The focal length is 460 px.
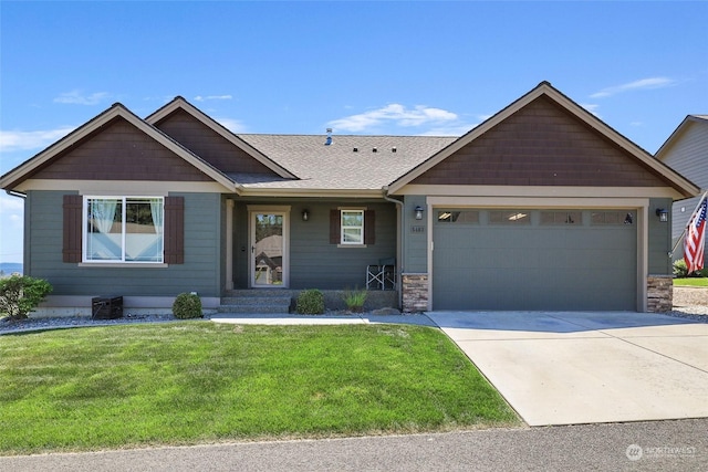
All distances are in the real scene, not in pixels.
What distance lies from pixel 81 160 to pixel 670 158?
77.0ft

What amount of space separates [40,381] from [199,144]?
323 inches

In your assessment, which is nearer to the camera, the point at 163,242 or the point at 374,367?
the point at 374,367

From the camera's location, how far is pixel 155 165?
10336 millimetres

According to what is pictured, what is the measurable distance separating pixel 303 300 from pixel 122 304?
4.03 m

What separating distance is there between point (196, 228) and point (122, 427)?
21.5 ft

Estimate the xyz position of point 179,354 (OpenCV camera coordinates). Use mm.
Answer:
(-2560, 1739, 6688)

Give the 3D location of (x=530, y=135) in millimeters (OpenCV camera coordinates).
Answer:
(4097, -2338, 10570)

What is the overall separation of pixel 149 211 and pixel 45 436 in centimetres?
689

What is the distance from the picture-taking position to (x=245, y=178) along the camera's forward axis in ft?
38.9

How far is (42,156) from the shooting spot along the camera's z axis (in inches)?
392

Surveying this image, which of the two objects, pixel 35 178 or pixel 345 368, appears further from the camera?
pixel 35 178

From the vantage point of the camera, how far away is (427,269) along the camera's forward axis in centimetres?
1058

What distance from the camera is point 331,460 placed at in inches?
147

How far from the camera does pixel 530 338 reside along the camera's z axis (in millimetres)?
7770

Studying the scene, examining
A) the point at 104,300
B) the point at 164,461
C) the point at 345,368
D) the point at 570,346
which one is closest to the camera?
the point at 164,461

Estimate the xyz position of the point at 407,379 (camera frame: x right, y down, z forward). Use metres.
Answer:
(0.65, 1.75, 5.55)

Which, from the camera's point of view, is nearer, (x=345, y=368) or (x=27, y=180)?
(x=345, y=368)

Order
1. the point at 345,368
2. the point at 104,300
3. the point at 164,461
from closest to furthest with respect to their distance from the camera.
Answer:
the point at 164,461, the point at 345,368, the point at 104,300

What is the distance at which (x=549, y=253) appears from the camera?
10.8 m

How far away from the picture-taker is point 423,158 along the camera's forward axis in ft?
45.6

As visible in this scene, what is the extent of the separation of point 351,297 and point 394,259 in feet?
7.40

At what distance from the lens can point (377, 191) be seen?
10.9m
